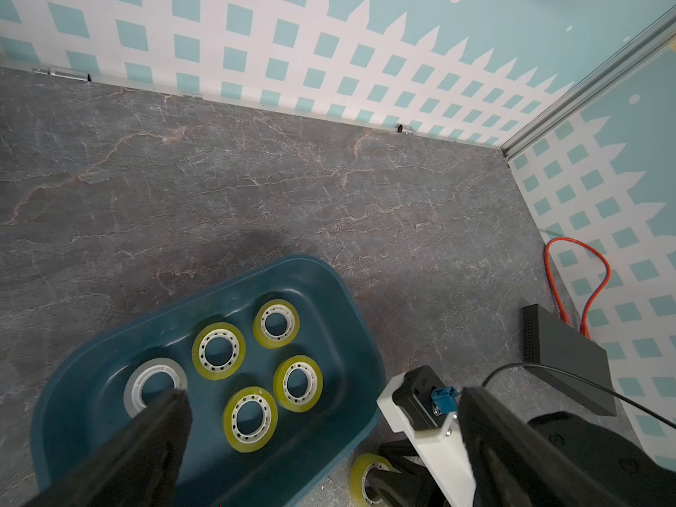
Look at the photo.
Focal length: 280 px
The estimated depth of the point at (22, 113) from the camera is 0.272 m.
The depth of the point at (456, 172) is 0.573 m.
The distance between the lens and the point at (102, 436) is 0.218 m.
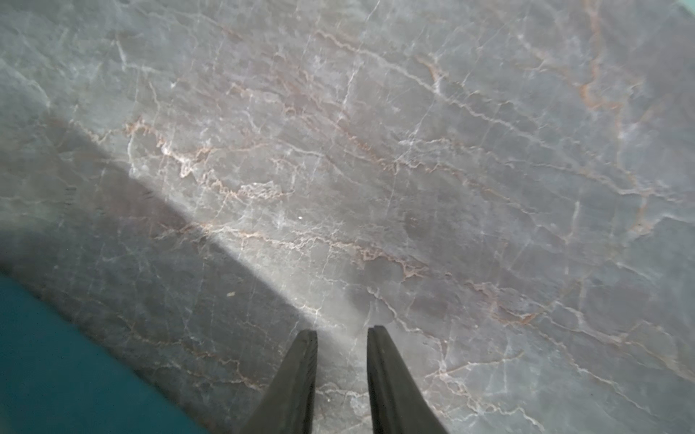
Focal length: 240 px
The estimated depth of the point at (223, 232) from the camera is 0.124 m.
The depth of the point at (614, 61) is 0.135 m.
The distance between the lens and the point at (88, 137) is 0.122 m.
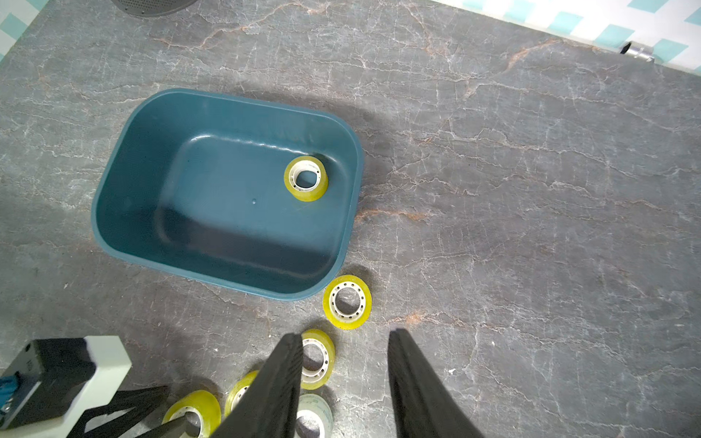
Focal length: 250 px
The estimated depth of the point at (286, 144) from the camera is 0.295 m.
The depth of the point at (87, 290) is 0.279 m.
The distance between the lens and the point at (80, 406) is 0.149 m.
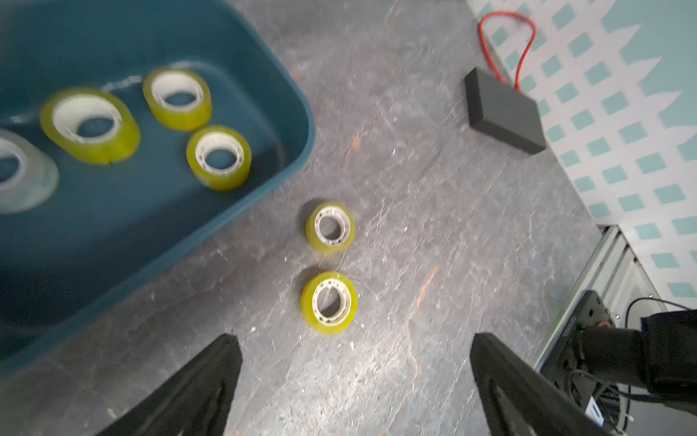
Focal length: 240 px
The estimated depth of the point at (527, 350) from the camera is 0.312 m.
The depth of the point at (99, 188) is 0.179 m.
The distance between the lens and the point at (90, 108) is 0.182 m.
